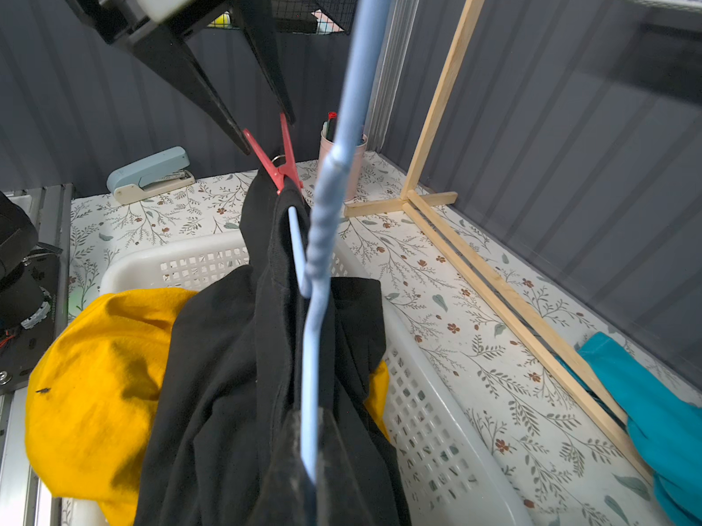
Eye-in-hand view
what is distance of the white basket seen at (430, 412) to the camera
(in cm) 26.5cm
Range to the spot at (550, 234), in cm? 59.0cm
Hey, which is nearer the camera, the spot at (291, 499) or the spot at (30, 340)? the spot at (291, 499)
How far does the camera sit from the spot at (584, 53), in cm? 48.6cm
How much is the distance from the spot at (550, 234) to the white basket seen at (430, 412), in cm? 46.6cm
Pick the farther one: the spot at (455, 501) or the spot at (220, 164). the spot at (220, 164)
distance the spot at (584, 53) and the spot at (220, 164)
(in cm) 67.2cm
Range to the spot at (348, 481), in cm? 6.7cm
